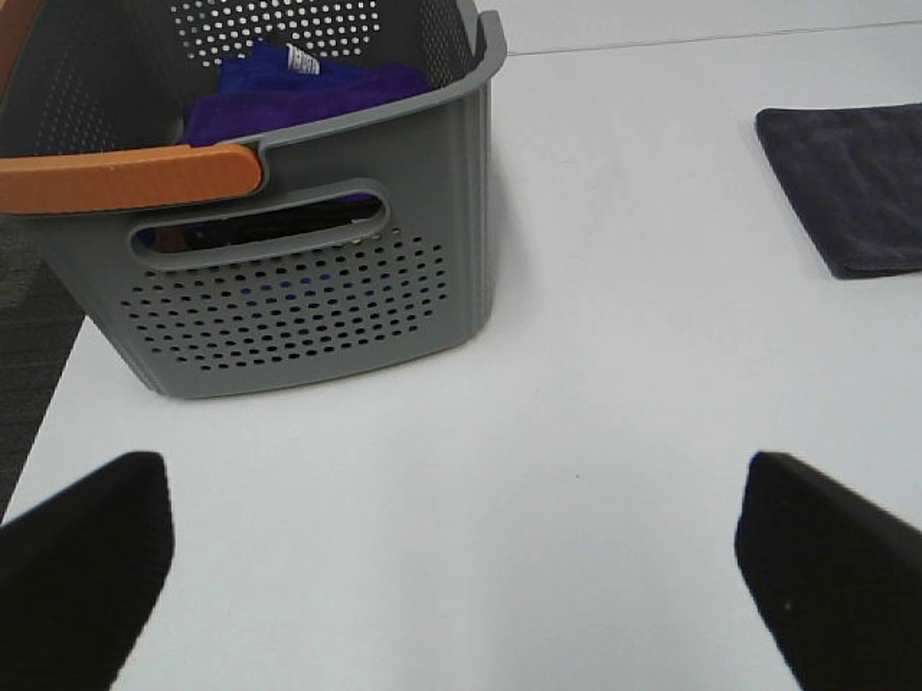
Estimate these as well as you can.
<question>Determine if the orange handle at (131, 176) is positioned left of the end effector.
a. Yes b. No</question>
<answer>a. Yes</answer>
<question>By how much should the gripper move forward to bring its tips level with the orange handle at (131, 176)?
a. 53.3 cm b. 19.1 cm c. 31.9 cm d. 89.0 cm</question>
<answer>b. 19.1 cm</answer>
